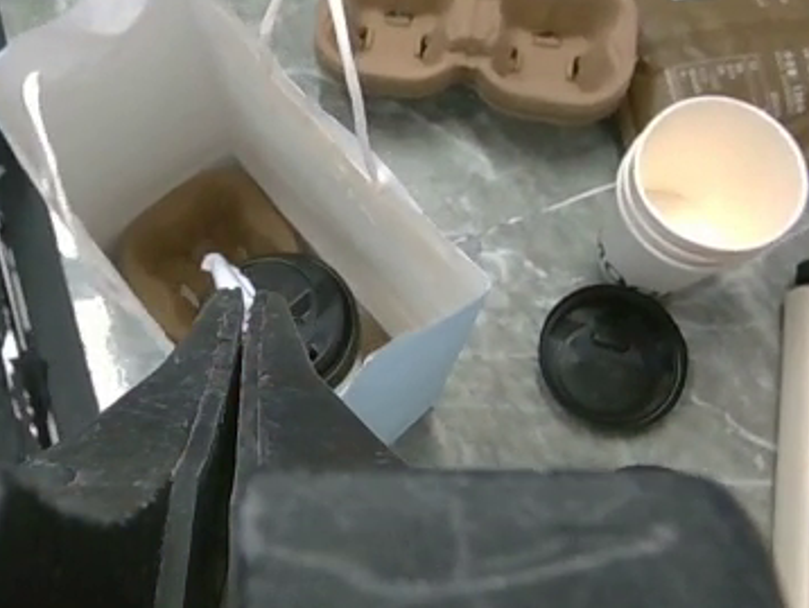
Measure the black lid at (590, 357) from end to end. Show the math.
Real size ≈ 9.0 cm
Opposite edges: (538, 357), (685, 357)
Apparent size = 685 − 538 = 147 px
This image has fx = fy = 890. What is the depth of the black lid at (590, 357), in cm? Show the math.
Depth = focal length × real size / apparent size = 890 × 9.0 / 147 = 54.5 cm
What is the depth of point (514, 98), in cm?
58.6
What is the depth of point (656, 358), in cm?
56.2
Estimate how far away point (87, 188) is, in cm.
50.5
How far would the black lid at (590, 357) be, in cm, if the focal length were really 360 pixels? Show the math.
Depth = focal length × real size / apparent size = 360 × 9.0 / 147 = 22.0 cm
